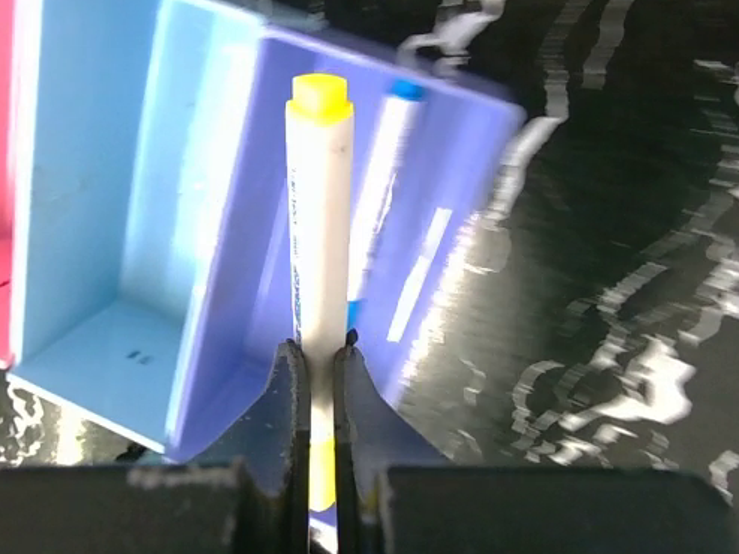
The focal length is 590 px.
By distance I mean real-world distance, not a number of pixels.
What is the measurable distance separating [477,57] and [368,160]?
0.183ft

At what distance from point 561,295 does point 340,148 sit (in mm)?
163

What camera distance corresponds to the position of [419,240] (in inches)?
9.78

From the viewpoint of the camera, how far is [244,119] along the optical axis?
0.557 feet

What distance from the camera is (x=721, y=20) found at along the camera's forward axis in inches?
7.84

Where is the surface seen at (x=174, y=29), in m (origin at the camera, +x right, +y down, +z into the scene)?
(-0.081, -0.102, 0.237)

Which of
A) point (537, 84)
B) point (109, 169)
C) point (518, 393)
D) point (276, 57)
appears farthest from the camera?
point (518, 393)

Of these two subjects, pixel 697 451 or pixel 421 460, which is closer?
pixel 421 460

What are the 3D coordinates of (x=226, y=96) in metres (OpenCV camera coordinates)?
(-0.060, -0.076, 0.243)

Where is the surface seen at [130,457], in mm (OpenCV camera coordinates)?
(-143, 108, 341)

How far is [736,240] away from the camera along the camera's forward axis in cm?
22.3

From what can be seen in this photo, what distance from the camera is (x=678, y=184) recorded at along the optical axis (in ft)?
0.72

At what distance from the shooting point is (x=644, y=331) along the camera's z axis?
0.24 meters

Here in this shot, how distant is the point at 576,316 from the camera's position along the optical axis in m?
0.25

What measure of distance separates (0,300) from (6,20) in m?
0.12

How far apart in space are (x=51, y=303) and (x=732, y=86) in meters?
0.27

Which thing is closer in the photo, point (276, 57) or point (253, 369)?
point (276, 57)

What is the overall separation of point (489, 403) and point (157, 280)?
0.560ft

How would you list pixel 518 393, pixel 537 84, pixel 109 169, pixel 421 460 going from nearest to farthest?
1. pixel 421 460
2. pixel 537 84
3. pixel 109 169
4. pixel 518 393

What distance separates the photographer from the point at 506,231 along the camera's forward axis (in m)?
0.24

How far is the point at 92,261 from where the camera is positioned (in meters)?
0.26

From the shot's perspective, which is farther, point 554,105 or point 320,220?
point 554,105

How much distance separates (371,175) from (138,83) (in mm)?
106
